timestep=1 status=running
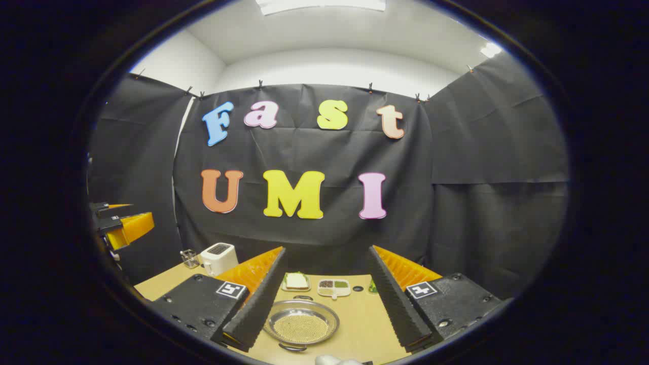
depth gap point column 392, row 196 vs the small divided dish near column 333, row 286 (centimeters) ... 29
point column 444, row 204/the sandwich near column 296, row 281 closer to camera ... sandwich near column 296, row 281
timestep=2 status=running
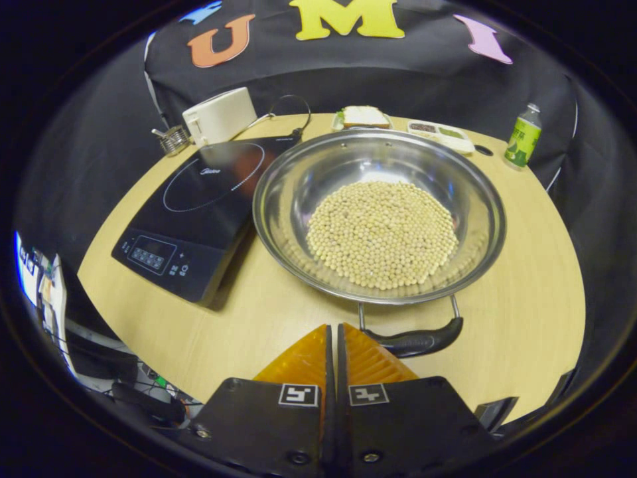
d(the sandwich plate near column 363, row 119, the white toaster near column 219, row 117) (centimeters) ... 38
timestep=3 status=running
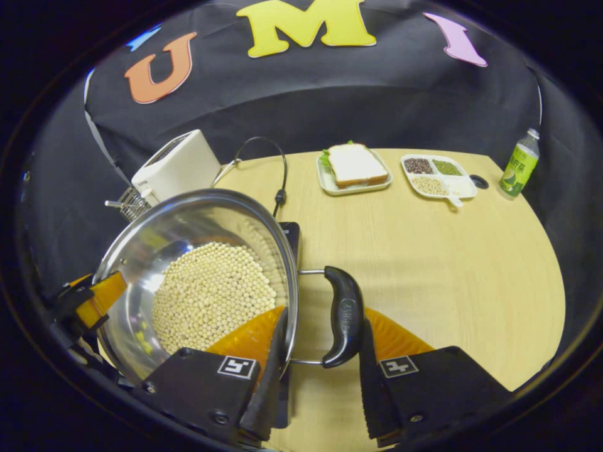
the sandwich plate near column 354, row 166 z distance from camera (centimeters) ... 39
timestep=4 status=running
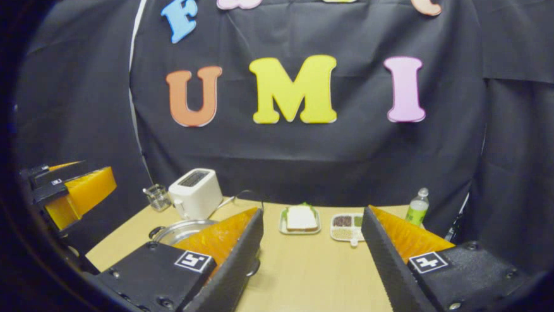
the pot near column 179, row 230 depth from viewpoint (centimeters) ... 46
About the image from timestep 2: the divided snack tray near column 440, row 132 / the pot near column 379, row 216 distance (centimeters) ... 39
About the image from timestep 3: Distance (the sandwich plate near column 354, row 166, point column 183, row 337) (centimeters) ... 43
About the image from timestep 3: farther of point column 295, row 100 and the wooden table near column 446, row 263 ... point column 295, row 100
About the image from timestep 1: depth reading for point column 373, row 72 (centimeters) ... 102
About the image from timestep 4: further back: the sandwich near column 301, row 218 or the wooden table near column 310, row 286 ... sandwich
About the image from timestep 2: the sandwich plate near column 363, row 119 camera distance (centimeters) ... 44
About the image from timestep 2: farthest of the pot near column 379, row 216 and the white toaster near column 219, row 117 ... white toaster
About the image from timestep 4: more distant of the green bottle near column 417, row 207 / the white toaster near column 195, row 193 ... white toaster
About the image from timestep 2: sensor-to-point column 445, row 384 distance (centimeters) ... 6
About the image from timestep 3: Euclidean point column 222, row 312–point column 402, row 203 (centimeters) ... 36
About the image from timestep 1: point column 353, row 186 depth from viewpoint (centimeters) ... 95
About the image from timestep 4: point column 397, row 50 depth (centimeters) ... 61
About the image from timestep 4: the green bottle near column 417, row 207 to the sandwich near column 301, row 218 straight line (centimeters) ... 39
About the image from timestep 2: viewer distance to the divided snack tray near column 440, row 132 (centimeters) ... 42
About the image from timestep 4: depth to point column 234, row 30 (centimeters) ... 73
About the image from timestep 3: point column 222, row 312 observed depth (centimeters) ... 18
